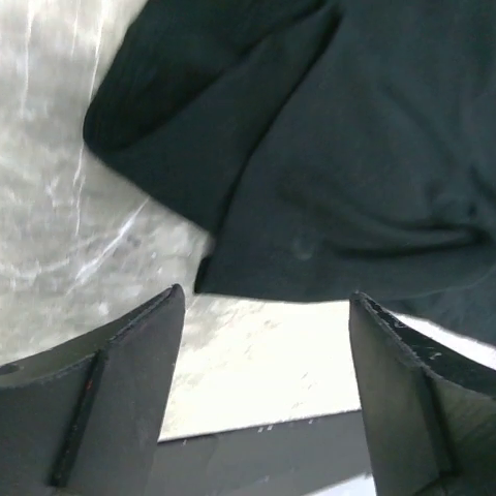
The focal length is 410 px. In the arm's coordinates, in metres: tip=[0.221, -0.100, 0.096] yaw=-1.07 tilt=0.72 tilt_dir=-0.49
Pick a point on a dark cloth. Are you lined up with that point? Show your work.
Dark cloth: pixel (376, 149)
Going straight down, the gripper lands at: (173, 217)
Gap right in the image ~ 0.131 m
Gap up in the image ~ 0.020 m
Image right, in the arm's axes = (cos(yaw), sin(yaw)) = (cos(-1.07), sin(-1.07)) = (0.480, -0.877)
Image up, in the arm's axes = (-sin(yaw), cos(yaw)) = (0.877, 0.480)
Move = gap right * image right + gap up * image up = 0.131 * (0.480, -0.877) + 0.020 * (0.877, 0.480) = (0.080, -0.105) m
New position = tip + move = (0.221, -0.100) + (0.080, -0.105) = (0.301, -0.205) m
Length of the move = sqrt(0.080**2 + (-0.105)**2) = 0.132 m
Lined up (within 0.02 m)? 0.132 >= 0.02, so no
